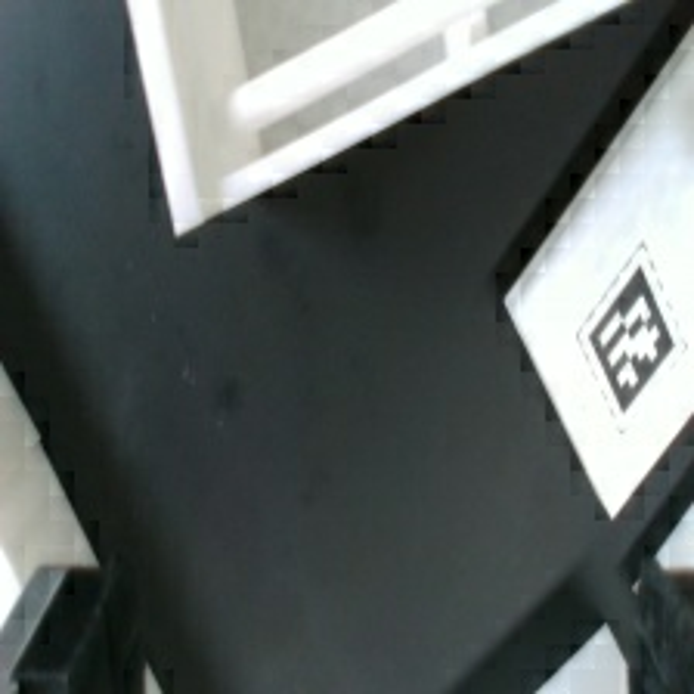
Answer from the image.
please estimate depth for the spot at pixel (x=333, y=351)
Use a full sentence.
The camera sees the spot at pixel (x=333, y=351) at a depth of 6.8in.
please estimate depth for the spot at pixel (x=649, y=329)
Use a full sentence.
The camera sees the spot at pixel (x=649, y=329) at a depth of 6.2in.
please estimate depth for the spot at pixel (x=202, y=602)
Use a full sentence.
The camera sees the spot at pixel (x=202, y=602) at a depth of 7.3in.
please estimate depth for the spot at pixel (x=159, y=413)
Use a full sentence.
The camera sees the spot at pixel (x=159, y=413) at a depth of 6.9in.
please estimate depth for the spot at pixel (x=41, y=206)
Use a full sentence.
The camera sees the spot at pixel (x=41, y=206) at a depth of 6.6in.
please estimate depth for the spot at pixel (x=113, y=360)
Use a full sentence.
The camera sees the spot at pixel (x=113, y=360) at a depth of 6.8in.
